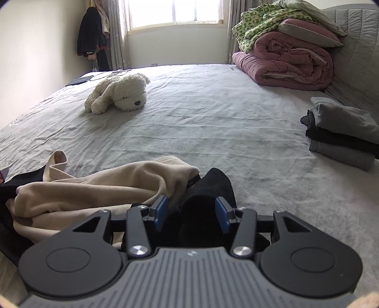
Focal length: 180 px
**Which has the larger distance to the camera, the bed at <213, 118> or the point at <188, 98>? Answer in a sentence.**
Comparing the point at <188, 98> and the bed at <213, 118>, the more distant object is the point at <188, 98>.

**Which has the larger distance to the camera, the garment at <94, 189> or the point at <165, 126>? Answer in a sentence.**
Comparing the point at <165, 126> and the garment at <94, 189>, the more distant object is the point at <165, 126>.

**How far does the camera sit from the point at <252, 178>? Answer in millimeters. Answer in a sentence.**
Along the camera's viewing axis, the point at <252, 178> is 283 mm out.

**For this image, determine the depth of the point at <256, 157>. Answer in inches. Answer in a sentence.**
The camera is separated from the point at <256, 157> by 13 in.

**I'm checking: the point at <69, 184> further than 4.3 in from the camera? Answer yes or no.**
yes

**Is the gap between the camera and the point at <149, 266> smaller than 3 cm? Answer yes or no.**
no

